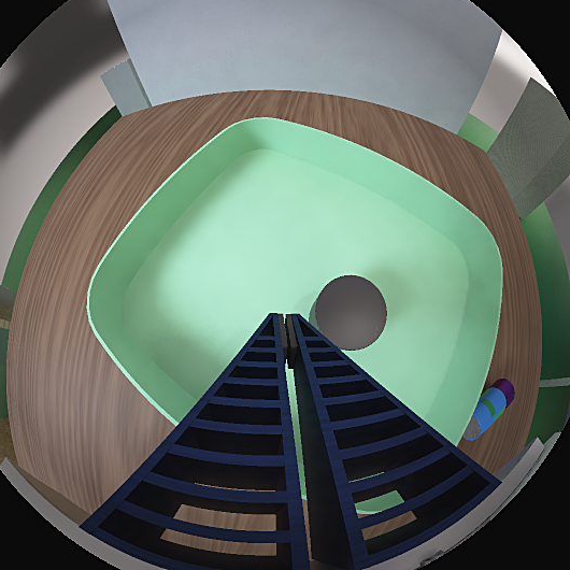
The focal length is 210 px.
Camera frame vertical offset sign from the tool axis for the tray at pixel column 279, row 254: up
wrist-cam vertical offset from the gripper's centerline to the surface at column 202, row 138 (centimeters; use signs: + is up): +15.3
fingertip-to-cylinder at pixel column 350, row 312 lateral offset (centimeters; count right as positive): +3.9
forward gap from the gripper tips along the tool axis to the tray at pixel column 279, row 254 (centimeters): 7.7
